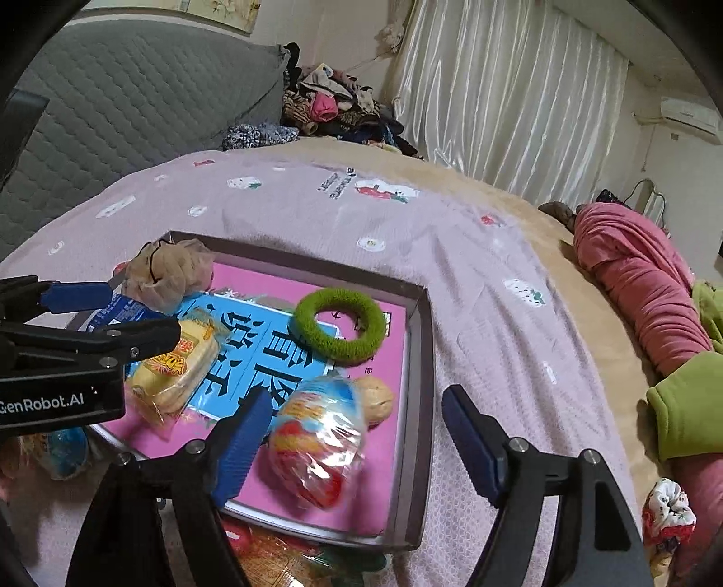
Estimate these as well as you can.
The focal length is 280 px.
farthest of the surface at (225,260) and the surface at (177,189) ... The surface at (177,189).
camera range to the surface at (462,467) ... 0.165 metres.
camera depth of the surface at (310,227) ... 0.365 metres.
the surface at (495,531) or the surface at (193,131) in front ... The surface at (495,531).
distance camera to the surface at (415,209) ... 0.511 metres.
